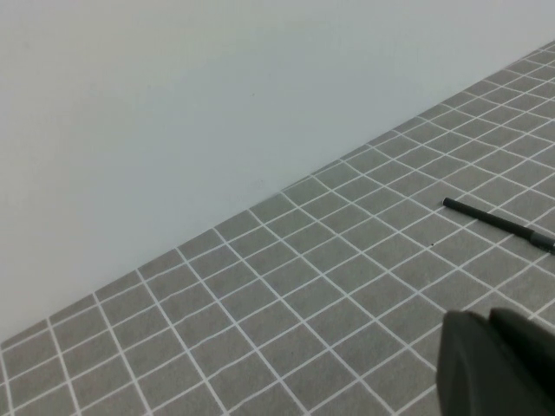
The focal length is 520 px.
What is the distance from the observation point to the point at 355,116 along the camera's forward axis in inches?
24.20

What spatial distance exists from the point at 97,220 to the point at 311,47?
0.897 feet

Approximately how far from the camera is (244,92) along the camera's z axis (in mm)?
515

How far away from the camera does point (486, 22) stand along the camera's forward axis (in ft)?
2.184

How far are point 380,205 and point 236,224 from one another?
154mm

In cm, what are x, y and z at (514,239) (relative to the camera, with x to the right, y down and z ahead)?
(21.1, 2.2, 46.4)

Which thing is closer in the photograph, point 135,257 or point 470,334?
point 470,334

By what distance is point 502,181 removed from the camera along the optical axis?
535mm

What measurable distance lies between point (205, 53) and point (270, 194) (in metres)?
0.181

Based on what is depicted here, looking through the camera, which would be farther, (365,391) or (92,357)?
(92,357)

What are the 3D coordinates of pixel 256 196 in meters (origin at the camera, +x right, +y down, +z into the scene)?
(-0.020, -0.020, 0.585)

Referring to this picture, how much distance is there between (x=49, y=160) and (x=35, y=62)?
8.3 cm

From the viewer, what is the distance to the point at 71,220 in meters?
0.488

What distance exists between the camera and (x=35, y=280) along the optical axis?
49.6cm

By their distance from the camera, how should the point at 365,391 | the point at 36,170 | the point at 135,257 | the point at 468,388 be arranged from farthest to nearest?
the point at 135,257, the point at 36,170, the point at 365,391, the point at 468,388

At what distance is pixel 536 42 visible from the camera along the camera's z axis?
2.436 feet

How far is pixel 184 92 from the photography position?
18.93 inches
